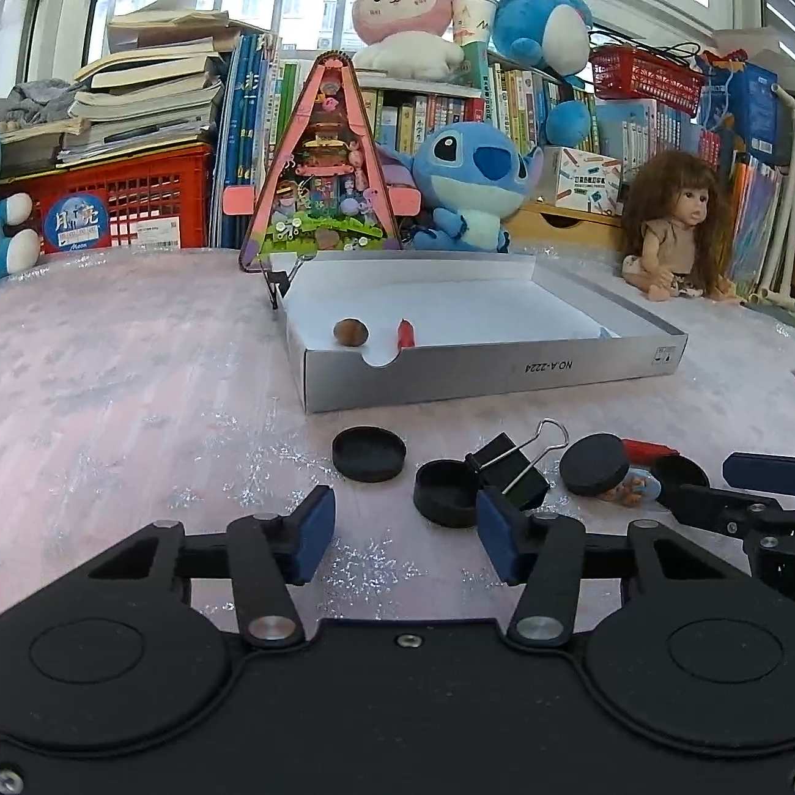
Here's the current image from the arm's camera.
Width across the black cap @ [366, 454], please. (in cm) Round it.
3 centimeters.
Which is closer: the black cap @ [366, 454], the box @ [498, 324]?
The black cap.
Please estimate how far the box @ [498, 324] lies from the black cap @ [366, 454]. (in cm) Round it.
21 centimeters.
